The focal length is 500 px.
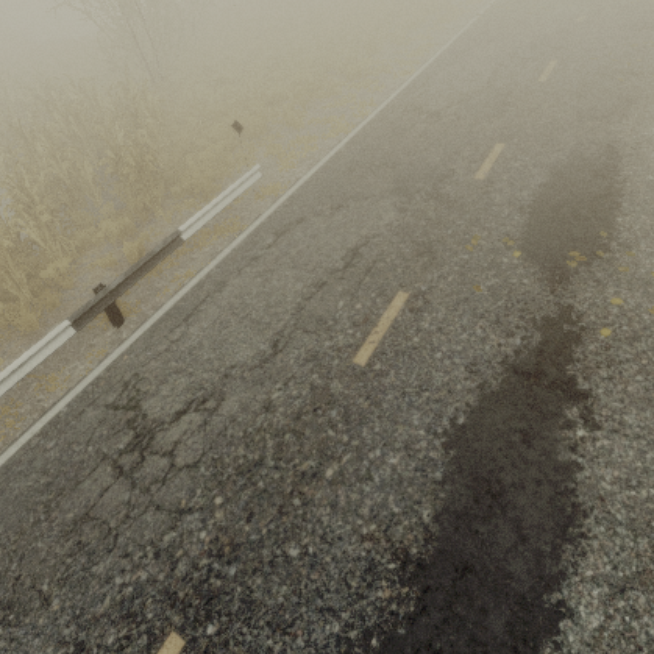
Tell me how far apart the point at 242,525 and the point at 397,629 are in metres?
1.76

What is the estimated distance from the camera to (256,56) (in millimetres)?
18729

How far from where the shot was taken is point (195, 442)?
248 inches

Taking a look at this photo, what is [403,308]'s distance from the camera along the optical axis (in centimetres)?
746

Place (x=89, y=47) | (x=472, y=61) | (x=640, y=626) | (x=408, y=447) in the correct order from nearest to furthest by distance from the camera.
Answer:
(x=640, y=626), (x=408, y=447), (x=472, y=61), (x=89, y=47)

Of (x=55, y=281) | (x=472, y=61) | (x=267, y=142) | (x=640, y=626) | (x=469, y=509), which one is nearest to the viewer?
(x=640, y=626)

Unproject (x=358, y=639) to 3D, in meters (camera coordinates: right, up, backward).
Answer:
(0.24, -2.67, -4.71)

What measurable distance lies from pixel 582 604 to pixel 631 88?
1154cm

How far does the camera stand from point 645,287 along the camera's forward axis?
726 centimetres

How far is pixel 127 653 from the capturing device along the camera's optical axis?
480 centimetres

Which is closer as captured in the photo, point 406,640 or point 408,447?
point 406,640

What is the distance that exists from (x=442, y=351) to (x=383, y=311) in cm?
110

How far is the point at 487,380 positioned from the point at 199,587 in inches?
156

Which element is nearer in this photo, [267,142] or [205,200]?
[205,200]

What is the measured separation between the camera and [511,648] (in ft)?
15.1

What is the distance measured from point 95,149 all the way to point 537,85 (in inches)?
481

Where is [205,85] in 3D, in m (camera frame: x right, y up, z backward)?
(-4.45, 8.85, -17.04)

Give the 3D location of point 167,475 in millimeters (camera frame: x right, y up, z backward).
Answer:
(-1908, -1727, -6028)

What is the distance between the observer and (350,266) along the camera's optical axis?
8.34 meters

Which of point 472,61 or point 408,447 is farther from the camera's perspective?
point 472,61

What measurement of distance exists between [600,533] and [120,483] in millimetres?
5093

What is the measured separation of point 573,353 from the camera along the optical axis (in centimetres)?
660

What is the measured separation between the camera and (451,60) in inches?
587
